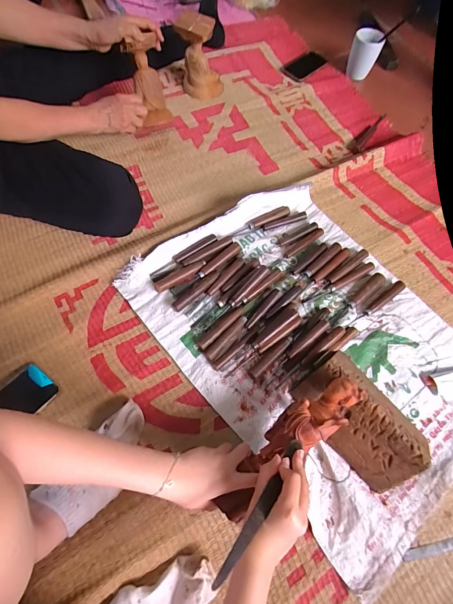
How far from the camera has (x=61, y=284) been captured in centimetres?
62.2

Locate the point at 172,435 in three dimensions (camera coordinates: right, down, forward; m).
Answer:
(-0.092, 0.228, 0.536)

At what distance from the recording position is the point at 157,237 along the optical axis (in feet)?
2.207

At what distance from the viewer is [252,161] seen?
0.805 metres

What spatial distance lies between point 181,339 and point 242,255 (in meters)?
0.223

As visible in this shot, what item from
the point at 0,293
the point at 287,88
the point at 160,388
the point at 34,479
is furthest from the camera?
the point at 287,88

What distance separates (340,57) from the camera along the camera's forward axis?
3.443 ft

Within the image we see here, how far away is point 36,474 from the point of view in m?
0.312

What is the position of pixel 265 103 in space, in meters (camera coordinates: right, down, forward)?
(0.115, -0.588, 0.927)

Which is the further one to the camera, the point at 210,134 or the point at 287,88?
the point at 287,88

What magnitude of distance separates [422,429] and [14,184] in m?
0.871

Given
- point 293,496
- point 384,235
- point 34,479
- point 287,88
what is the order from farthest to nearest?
point 287,88, point 384,235, point 293,496, point 34,479

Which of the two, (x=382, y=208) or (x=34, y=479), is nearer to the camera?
(x=34, y=479)

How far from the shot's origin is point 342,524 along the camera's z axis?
48.5 cm

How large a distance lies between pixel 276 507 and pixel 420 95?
4.012 feet

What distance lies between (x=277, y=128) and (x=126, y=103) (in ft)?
1.369

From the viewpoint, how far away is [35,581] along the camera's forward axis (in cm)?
44.4

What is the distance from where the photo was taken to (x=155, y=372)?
1.881 feet

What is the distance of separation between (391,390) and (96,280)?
0.612 m

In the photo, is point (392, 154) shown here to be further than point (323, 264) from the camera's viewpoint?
Yes

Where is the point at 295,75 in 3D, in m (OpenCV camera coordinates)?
(0.218, -0.717, 0.991)

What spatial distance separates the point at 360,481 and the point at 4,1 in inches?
42.04

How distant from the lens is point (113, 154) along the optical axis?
78.0cm
